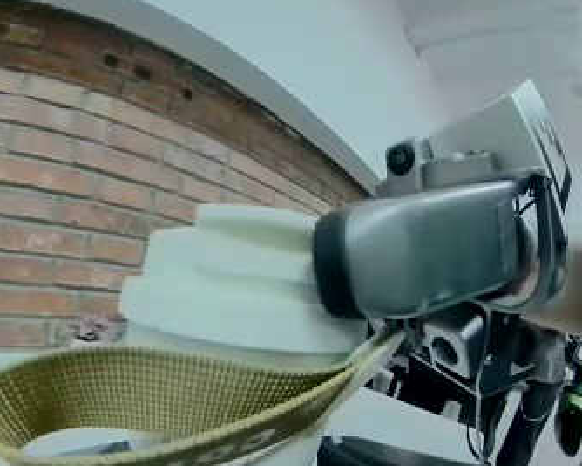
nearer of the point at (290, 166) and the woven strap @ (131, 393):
the woven strap @ (131, 393)
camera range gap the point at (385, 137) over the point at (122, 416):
44.1 inches
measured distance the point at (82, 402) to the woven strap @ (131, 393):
0.6 inches
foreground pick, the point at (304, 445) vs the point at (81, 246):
the point at (304, 445)
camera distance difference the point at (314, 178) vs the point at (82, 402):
36.8 inches
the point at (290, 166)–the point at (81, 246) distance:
25.7 inches
